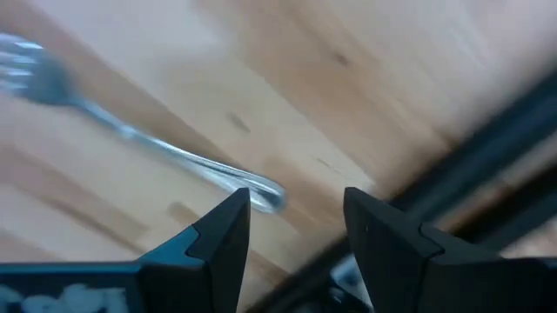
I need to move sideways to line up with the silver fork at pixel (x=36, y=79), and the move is 5.0 in left.
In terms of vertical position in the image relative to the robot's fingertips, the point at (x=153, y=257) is further down.
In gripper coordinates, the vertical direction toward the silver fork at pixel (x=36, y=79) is up.
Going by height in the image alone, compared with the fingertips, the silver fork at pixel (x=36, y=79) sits higher.
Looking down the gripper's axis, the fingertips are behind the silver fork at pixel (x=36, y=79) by 1.7 in.
